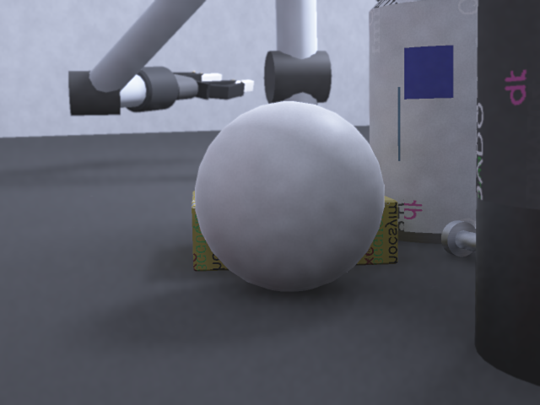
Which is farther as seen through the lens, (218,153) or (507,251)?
(218,153)

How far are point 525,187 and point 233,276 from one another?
15.0 cm

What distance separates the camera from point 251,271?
252mm

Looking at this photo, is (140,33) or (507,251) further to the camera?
(140,33)

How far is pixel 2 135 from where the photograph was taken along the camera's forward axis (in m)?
3.464

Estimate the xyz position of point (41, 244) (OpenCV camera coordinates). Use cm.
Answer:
(-11.6, 2.1, 38.7)

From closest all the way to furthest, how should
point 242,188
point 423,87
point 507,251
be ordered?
1. point 507,251
2. point 242,188
3. point 423,87

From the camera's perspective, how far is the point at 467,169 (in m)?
0.354

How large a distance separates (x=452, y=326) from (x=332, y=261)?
0.045 metres

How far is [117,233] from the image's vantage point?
42.0 centimetres

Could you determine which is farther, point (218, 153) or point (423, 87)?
point (423, 87)

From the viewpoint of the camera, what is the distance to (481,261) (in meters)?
0.192

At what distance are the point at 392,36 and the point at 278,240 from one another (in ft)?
0.528

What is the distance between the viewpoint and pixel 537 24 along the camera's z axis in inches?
6.49

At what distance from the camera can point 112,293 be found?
274 mm

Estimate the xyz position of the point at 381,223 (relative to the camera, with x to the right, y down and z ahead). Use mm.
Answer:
(46, 9, 314)

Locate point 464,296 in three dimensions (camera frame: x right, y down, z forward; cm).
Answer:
(6.6, 3.2, 25.8)

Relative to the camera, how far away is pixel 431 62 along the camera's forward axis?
13.82 inches

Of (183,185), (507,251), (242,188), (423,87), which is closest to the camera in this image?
(507,251)

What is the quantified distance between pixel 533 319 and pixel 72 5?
3773 mm

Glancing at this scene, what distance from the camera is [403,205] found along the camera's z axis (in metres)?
0.365

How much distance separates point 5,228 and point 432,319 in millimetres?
300

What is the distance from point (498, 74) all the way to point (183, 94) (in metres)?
0.891
